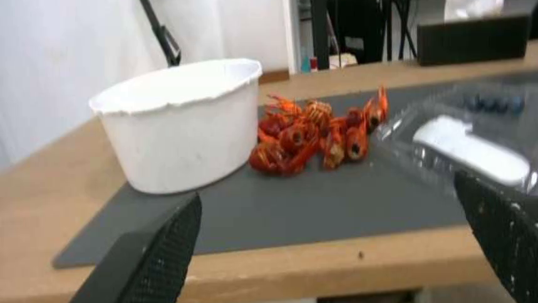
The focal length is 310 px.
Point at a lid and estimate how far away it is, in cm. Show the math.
Pixel: (470, 147)
Opposite edges: (424, 125), (529, 173)
Size in pixels = sqrt((529 - 424)^2 + (173 - 125)^2) = 115 px
Physical size: about 11.8 cm
Distance from the camera = focal length * physical size / size in pixels = 310 * 11.8 / 115 = 31.8 cm
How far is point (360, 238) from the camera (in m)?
0.272
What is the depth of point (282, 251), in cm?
27.0
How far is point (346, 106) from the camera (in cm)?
56.5
